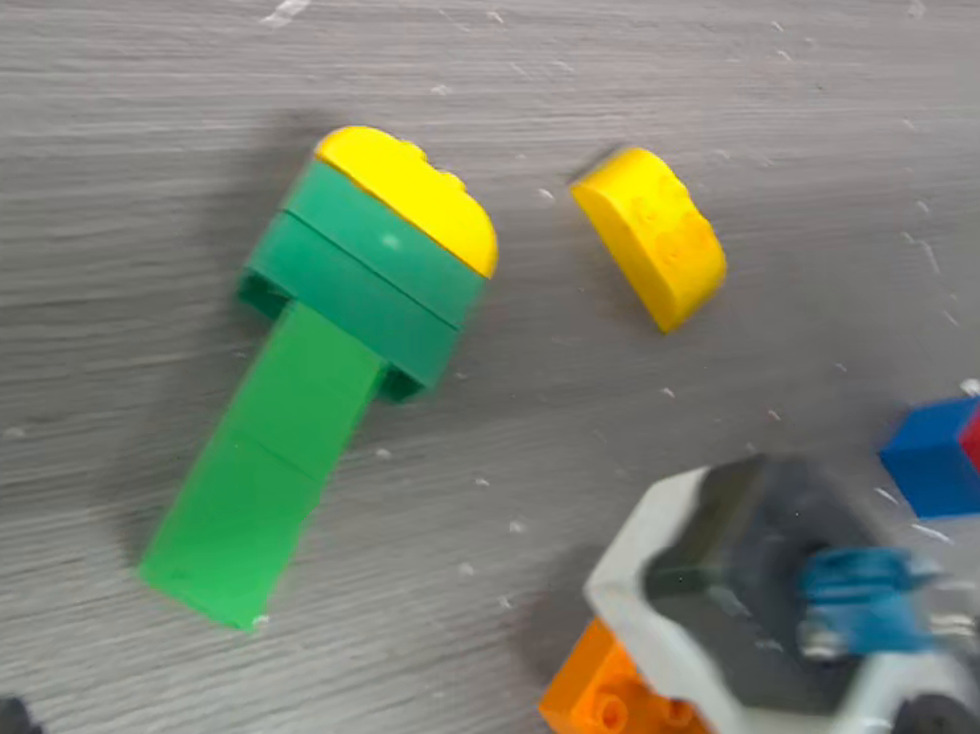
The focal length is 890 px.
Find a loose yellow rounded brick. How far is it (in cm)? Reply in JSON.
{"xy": [651, 238], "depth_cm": 31.9}
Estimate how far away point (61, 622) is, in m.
0.23
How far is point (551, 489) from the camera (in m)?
0.30
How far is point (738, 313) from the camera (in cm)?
35.3
